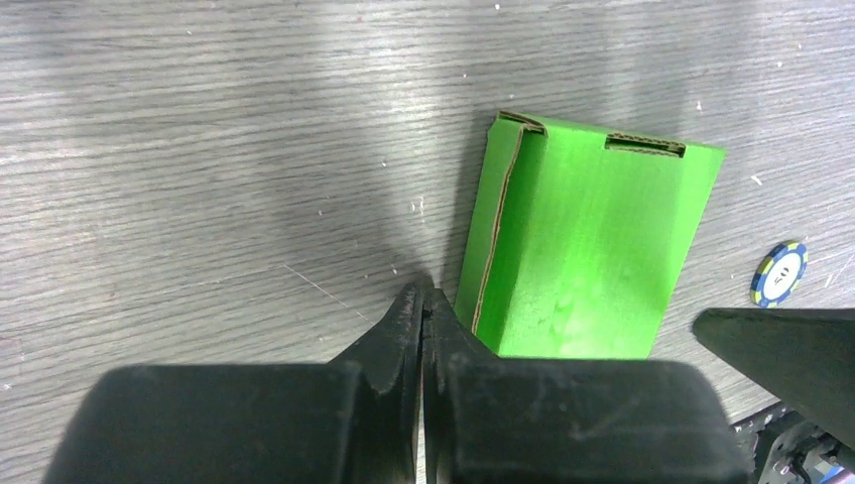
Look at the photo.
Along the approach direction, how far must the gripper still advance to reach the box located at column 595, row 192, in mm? 12 mm
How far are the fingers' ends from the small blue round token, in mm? 210 mm
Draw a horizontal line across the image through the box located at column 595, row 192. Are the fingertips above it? no
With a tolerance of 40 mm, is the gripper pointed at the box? no
